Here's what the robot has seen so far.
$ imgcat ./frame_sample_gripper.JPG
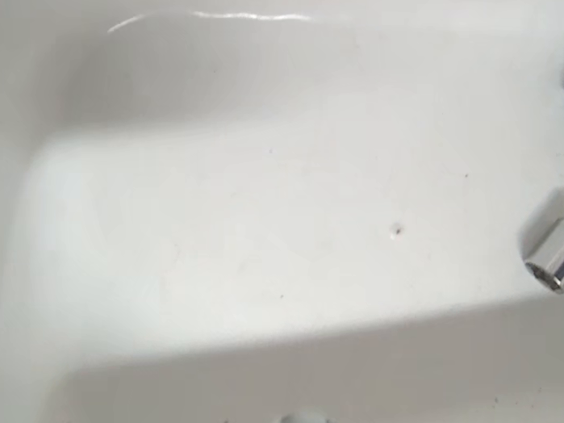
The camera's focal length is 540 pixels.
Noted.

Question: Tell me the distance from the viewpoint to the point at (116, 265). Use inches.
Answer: Looks like 6.3 inches.

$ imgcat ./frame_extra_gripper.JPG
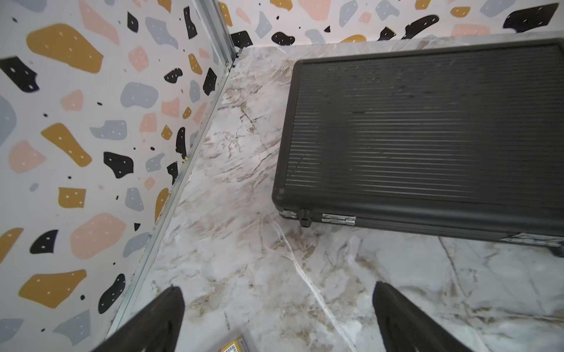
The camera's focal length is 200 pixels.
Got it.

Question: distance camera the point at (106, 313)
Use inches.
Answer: It's about 10.7 inches away.

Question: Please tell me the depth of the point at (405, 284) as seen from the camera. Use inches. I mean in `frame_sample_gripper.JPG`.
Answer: Approximately 7.4 inches.

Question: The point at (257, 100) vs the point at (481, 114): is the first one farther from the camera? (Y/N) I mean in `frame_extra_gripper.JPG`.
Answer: Y.

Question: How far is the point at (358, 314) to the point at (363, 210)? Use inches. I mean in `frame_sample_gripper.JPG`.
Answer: Roughly 1.3 inches in a straight line.

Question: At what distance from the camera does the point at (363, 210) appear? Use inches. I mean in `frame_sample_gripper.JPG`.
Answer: About 7.0 inches from the camera.

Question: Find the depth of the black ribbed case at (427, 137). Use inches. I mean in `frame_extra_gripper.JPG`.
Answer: The depth is 7.6 inches.

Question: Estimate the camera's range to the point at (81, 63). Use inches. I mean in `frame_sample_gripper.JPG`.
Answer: It's roughly 5.7 inches from the lens.

